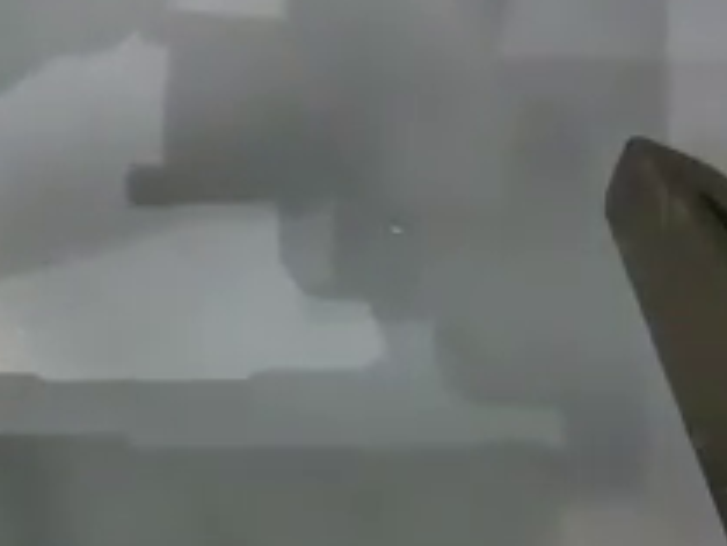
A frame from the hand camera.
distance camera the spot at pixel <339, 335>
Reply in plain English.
Seen from the camera, the spot at pixel <339, 335> lies at a depth of 14.6 cm.
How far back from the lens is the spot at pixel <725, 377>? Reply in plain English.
The spot at pixel <725, 377> has a depth from the camera of 11.4 cm.
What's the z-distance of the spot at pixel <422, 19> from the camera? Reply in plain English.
The scene depth at the spot at pixel <422, 19> is 15.4 cm.
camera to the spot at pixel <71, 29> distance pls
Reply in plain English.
The z-distance from the camera to the spot at pixel <71, 29> is 14.1 cm.
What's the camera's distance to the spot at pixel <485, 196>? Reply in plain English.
The z-distance from the camera to the spot at pixel <485, 196> is 15.4 cm.
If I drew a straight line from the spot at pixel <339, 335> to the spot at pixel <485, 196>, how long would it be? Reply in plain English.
As the crow flies, the spot at pixel <339, 335> to the spot at pixel <485, 196> is 2.6 cm.
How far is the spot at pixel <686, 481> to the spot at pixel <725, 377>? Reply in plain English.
As the crow flies, the spot at pixel <686, 481> to the spot at pixel <725, 377> is 4.7 cm.
